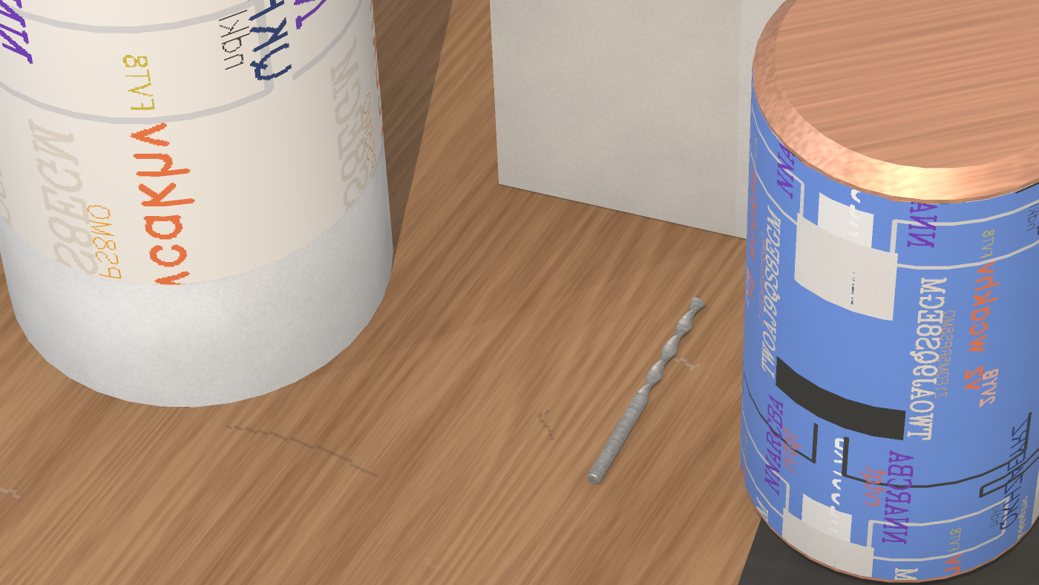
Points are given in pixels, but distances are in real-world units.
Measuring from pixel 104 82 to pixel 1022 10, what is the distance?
179mm

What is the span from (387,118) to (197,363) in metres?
0.097

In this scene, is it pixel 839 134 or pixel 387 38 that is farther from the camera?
pixel 387 38

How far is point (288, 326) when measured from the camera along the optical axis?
0.711 m

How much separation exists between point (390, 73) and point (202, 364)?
4.37 inches

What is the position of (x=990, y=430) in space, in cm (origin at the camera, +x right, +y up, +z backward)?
(9.3, -2.7, -64.5)

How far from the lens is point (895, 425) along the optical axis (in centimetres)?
64.0

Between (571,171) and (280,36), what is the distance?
11.8 cm

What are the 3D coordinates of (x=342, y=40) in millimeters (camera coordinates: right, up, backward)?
(-36, 52, -672)

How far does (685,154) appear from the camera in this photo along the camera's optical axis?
0.735m

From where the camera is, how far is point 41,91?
2.152ft

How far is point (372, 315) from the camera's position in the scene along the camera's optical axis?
0.737 metres

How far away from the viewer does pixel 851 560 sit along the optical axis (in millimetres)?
675

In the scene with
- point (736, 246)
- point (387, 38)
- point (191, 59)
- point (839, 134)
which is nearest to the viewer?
point (839, 134)

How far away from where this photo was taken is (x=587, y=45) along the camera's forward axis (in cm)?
72.0

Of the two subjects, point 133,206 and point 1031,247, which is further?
point 133,206

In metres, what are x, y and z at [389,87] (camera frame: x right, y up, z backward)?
(-0.031, 0.049, -0.787)

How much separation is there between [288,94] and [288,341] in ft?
0.233

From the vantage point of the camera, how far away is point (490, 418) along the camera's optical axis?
0.716 m

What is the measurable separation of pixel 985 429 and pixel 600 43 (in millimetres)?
132

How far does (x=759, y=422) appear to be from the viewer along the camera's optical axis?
0.669 m

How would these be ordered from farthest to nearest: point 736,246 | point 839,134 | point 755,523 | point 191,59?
point 736,246 > point 755,523 > point 191,59 > point 839,134
